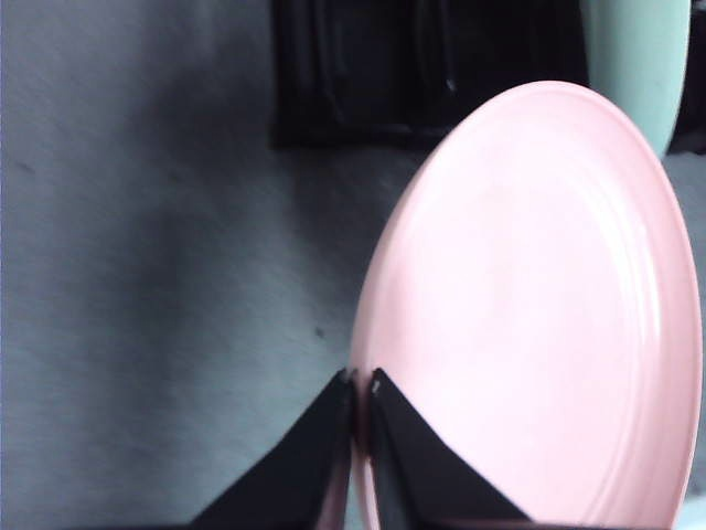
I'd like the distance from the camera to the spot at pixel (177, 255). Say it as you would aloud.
Two hundred seventy-nine millimetres

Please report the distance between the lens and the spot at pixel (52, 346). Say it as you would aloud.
Two hundred fifty-five millimetres

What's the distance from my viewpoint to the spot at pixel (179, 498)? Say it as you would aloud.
Two hundred sixty-five millimetres

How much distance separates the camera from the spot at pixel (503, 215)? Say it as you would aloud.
One hundred eighty millimetres

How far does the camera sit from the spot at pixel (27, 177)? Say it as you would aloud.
Two hundred sixty millimetres

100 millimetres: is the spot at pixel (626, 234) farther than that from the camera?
Yep

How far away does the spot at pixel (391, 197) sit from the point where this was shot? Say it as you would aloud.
Three hundred twenty-four millimetres

